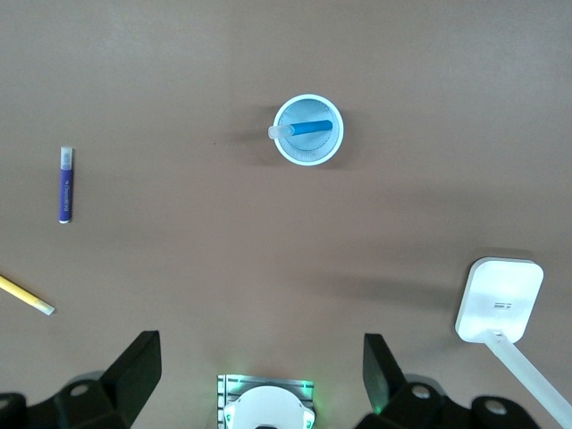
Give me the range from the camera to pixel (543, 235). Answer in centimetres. From where the picture was taken, pixel (543, 235) is about 57.9 centimetres away.
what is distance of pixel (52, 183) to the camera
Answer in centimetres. The estimated depth of pixel (52, 183) from the camera is 57.7 centimetres.
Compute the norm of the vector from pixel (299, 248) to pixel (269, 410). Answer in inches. Pixel (299, 248) and pixel (269, 410) are 12.6 inches apart.
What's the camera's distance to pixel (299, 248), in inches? The depth of pixel (299, 248) is 23.6 inches.
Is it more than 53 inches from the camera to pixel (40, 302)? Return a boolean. false
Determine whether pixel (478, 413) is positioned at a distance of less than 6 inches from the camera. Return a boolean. true
